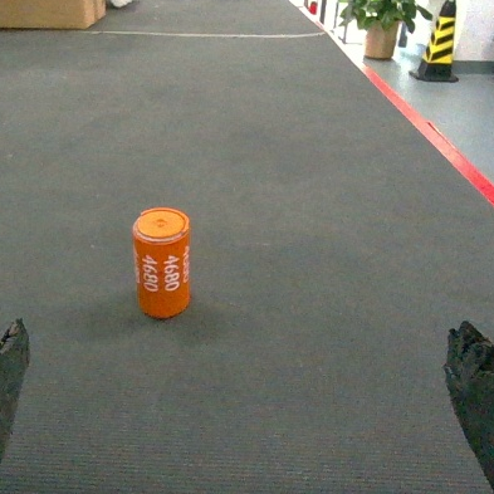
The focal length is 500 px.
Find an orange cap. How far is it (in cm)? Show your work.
Pixel: (164, 263)
Endpoints: (161, 208), (161, 318)
Apparent size = 318 − 208 = 110 px
Actual size ≈ 8.9 cm
Depth = focal length × actual size ÷ apparent size = 500 × 8.9 ÷ 110 = 40.5 cm
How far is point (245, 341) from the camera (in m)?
0.388
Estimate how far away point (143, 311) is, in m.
0.412
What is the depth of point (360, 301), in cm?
42.9
